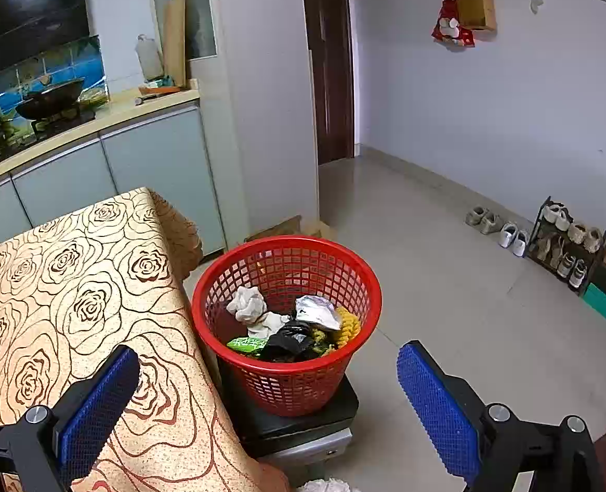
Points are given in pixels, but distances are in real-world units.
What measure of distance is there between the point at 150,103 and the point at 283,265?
2.934 ft

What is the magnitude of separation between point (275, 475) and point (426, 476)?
0.740 meters

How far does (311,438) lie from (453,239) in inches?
54.80

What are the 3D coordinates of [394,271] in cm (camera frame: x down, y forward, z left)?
(11.0, 138.3, -40.9)

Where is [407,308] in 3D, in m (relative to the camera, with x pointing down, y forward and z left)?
(0.241, 1.203, -0.418)

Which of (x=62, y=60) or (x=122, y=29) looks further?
(x=122, y=29)

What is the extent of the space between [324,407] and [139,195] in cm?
50.3

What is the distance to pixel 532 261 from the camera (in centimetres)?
138.0

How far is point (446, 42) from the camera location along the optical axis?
57.64 inches

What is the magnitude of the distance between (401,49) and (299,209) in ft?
4.617

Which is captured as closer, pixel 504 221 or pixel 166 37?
pixel 166 37

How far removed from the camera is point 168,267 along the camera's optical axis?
37.7 cm

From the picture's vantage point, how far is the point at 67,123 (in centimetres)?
93.3

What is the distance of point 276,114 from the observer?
3.249 ft

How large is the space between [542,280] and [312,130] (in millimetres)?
1305

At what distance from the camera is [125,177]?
1022mm

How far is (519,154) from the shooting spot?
4.672ft

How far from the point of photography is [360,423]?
0.833 meters

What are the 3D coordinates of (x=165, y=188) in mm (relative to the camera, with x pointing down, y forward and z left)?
(-229, 1145, 527)

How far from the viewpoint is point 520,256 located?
1.413 m

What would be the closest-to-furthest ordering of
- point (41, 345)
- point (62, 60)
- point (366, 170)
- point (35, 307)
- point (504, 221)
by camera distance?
point (41, 345) < point (35, 307) < point (62, 60) < point (504, 221) < point (366, 170)

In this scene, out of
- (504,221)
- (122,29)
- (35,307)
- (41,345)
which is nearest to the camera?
(41,345)

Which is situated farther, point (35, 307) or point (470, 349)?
point (470, 349)
